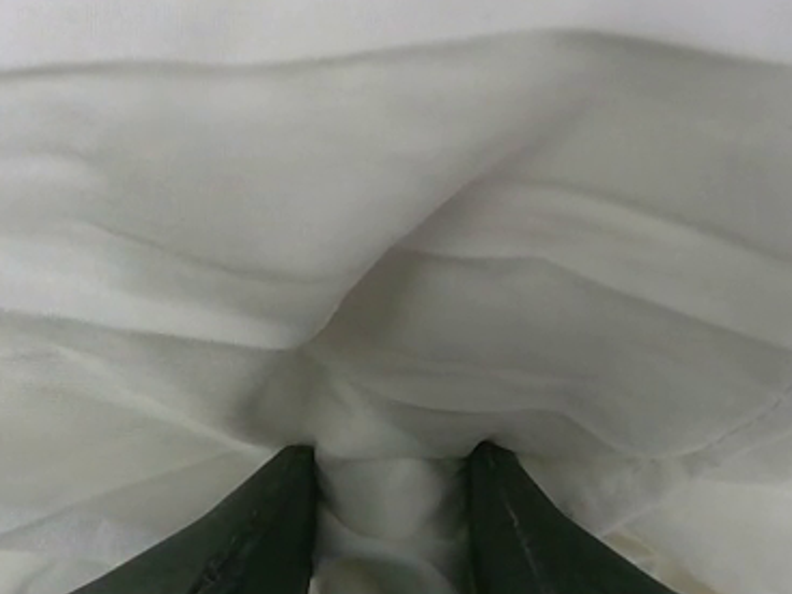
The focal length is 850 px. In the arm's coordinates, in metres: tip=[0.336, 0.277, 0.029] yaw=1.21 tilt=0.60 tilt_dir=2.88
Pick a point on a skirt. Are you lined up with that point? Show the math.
Skirt: pixel (418, 218)
Spot straight below the gripper: (393, 457)
Offset right in the image: about 0.005 m
Offset up in the image: about 0.043 m
Image right, in the arm's axes = (cos(yaw), sin(yaw)) = (cos(1.21), sin(1.21)) = (0.353, 0.936)
Image up, in the arm's axes = (-sin(yaw), cos(yaw)) = (-0.936, 0.353)
Move = offset right * image right + offset up * image up = 0.005 * (0.353, 0.936) + 0.043 * (-0.936, 0.353) = (-0.038, 0.020) m
Target = tip + move = (0.336, 0.277) + (-0.038, 0.020) = (0.298, 0.297) m
Length of the move = sqrt((-0.038)^2 + 0.020^2) = 0.043 m
Lined up (within 0.02 m)? 0.043 >= 0.02, so no
